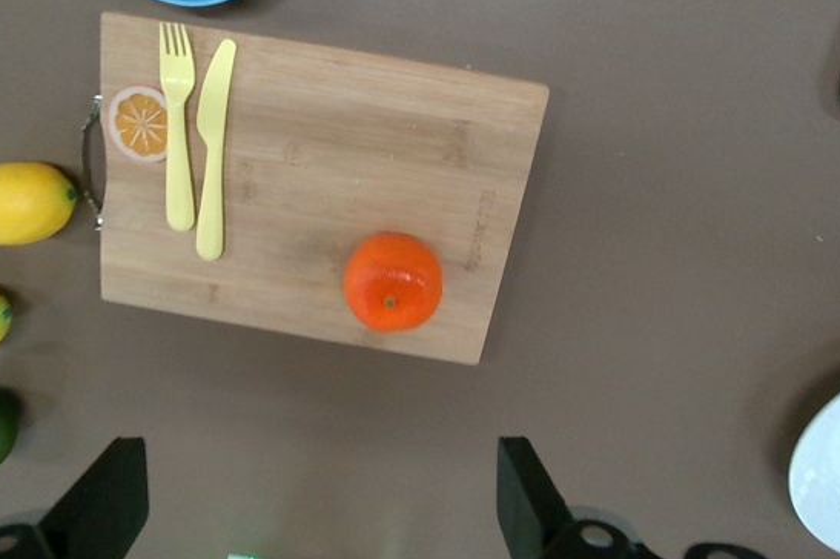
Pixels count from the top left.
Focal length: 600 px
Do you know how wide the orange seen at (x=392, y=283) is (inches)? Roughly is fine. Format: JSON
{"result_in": 3}

